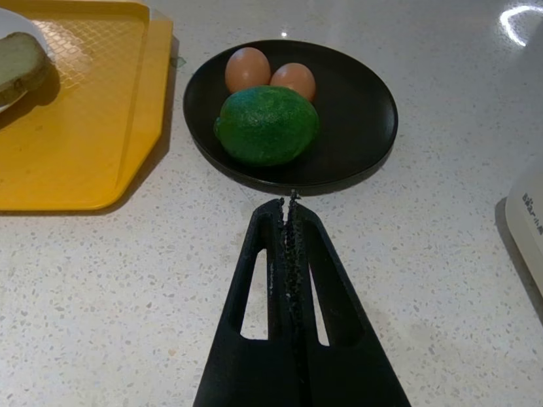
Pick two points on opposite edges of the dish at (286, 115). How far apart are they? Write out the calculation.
True size ≈ 19.8 cm
Endpoints: (183, 113), (398, 119)
Size in the image = sqrt((398 - 183)^2 + (119 - 113)^2) = 215 px
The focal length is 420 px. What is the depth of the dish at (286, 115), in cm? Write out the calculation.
Depth = focal length * true size / size in the image = 420 * 19.8 / 215 = 38.7 cm
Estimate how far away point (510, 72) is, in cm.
46.2
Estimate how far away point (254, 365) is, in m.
0.079
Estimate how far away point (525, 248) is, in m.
0.314
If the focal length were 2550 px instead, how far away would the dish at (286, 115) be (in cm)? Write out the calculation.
Depth = focal length * true size / size in the image = 2550 * 19.8 / 215 = 234.8 cm
